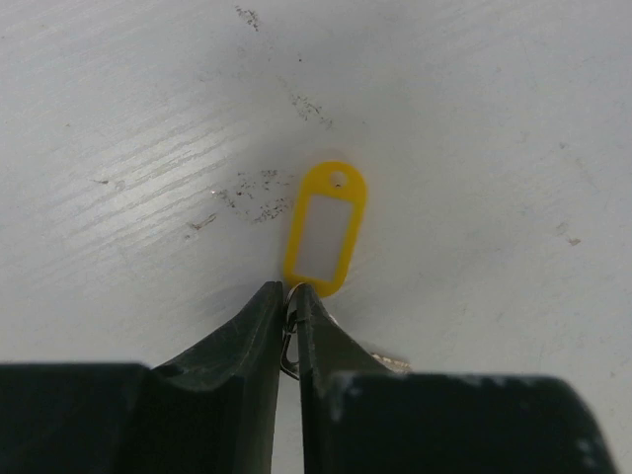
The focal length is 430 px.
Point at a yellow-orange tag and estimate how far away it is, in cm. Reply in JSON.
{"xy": [334, 190], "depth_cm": 14.6}
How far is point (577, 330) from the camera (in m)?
0.17
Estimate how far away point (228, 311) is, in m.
0.15
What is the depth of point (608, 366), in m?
0.18
